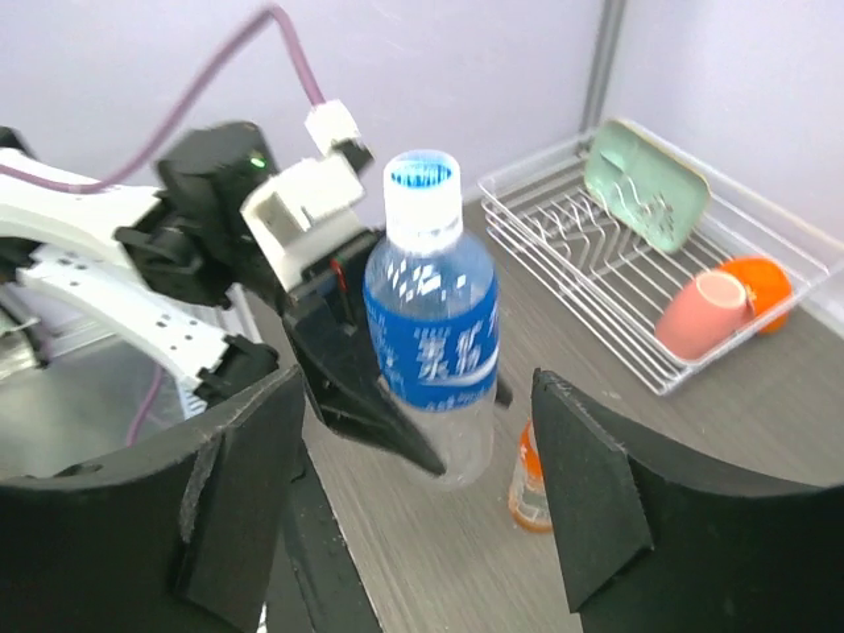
1. Going straight, would the gripper come within 5 cm of the bottle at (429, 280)?
Yes.
2. Measured perpendicular to the gripper's pointing axis, is the cap at (423, 197) more than 2.5 cm away?
No.
